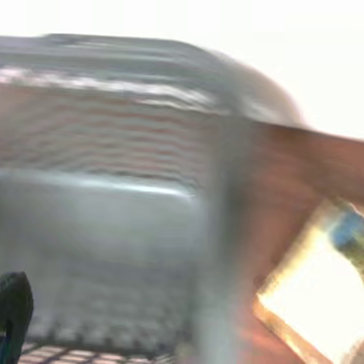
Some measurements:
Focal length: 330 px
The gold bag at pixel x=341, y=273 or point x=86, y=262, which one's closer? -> The gold bag at pixel x=341, y=273
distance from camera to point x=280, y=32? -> 15.3 inches
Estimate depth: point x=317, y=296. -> 15.6 inches
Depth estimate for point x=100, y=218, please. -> 19.1 inches
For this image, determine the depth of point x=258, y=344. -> 16.9 inches
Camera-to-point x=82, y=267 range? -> 18.1 inches
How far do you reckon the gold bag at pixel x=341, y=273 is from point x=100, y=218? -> 13.2 inches
